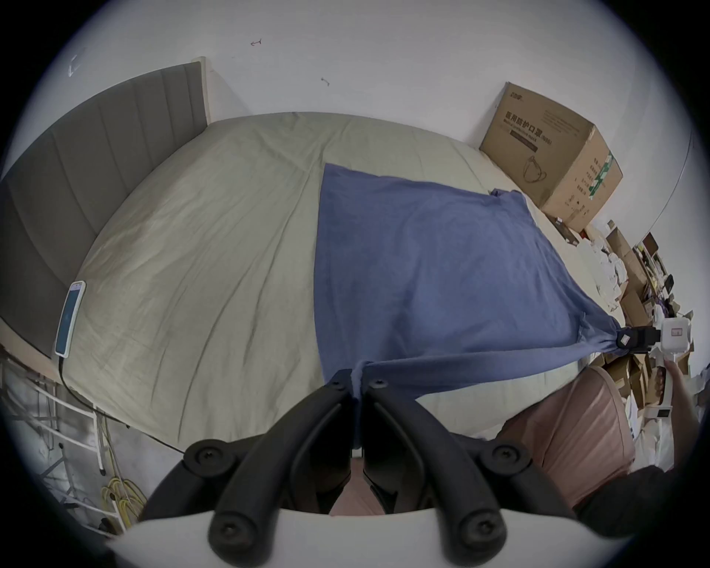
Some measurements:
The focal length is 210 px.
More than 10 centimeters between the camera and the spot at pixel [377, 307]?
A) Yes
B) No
A)

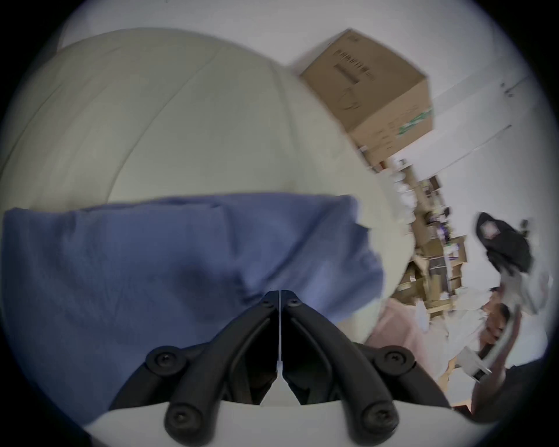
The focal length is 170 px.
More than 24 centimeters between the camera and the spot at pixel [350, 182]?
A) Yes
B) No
A)

